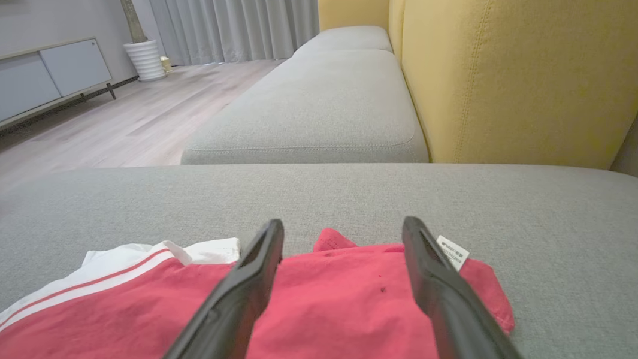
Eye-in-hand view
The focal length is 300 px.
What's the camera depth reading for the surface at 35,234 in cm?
37.2
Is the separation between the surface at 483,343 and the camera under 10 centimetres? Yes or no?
Yes.
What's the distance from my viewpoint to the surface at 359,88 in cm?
85.0
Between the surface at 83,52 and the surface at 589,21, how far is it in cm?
306.9
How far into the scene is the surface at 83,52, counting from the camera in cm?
240.2
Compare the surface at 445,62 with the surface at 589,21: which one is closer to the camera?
surface at 589,21
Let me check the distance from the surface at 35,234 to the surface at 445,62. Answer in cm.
68.3
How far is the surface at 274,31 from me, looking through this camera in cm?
361.2
